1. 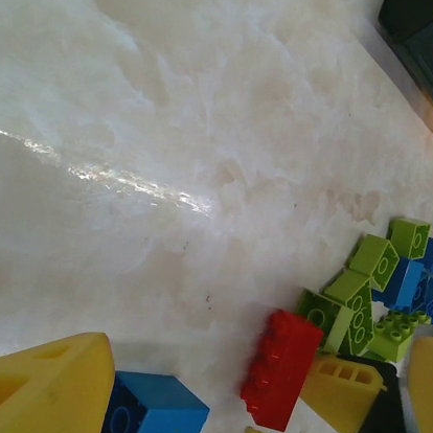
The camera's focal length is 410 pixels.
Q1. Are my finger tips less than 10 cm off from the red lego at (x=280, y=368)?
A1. No

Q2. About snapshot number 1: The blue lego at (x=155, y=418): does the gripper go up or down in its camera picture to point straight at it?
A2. down

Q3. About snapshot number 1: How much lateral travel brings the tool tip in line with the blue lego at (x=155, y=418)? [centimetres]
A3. 4.5 to the left

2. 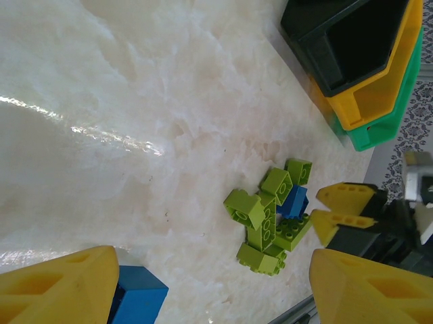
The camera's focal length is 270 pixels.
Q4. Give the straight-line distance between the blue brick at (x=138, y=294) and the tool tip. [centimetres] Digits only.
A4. 10.1

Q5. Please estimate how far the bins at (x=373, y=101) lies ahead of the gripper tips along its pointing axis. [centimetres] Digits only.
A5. 33.2

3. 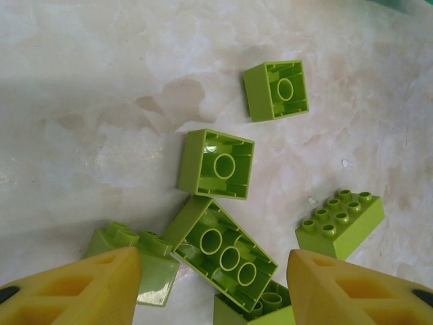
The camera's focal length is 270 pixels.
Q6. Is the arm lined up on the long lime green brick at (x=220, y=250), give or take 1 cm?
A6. No

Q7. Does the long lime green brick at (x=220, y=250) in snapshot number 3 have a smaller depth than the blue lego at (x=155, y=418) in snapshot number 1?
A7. Yes

